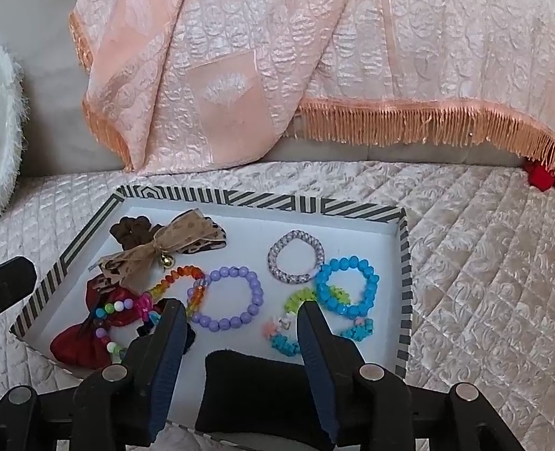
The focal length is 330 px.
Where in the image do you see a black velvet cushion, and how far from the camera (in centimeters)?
[249,392], 18.5 centimeters

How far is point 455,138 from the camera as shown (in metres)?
0.350

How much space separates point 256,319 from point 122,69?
0.351 m

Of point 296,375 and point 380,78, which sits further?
point 380,78

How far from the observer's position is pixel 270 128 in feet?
1.267

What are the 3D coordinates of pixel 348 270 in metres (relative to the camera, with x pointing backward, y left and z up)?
(-0.292, -0.065, -0.041)

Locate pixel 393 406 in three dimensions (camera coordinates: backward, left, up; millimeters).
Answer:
(-66, -29, -42)

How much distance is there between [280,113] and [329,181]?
0.332 ft

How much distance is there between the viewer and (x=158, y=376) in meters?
0.076

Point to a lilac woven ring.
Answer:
(296, 255)

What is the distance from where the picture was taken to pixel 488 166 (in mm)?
413

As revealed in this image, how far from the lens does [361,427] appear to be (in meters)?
0.065

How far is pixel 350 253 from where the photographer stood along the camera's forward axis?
306mm

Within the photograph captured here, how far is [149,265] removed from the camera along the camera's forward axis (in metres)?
0.291

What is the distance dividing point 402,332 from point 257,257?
154 mm

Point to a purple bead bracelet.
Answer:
[231,297]

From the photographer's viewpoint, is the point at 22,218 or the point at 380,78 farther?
the point at 22,218

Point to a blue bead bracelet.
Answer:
[345,286]

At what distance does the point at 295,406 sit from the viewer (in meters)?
0.178

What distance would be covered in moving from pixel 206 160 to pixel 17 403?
0.409 meters

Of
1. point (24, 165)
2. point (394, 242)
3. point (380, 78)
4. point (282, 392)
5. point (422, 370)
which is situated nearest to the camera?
point (282, 392)
